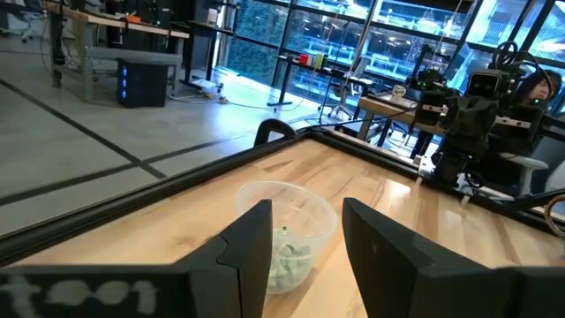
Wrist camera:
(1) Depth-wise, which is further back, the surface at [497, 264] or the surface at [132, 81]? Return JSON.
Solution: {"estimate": "surface at [132, 81]"}
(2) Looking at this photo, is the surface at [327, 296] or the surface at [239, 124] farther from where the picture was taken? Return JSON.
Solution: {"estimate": "surface at [239, 124]"}
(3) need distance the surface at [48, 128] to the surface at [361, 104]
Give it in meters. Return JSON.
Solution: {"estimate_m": 2.54}
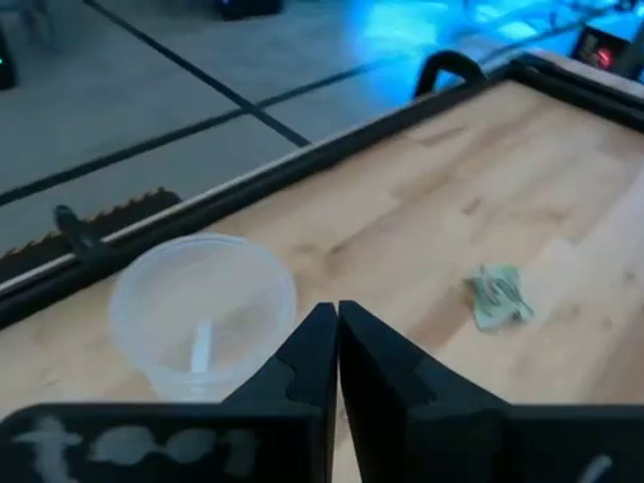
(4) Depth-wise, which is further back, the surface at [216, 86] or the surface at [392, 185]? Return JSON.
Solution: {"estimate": "surface at [216, 86]"}
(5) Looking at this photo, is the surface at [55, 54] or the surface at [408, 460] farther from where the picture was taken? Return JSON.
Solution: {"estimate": "surface at [55, 54]"}
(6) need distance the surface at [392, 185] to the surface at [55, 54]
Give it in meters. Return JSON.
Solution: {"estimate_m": 2.94}
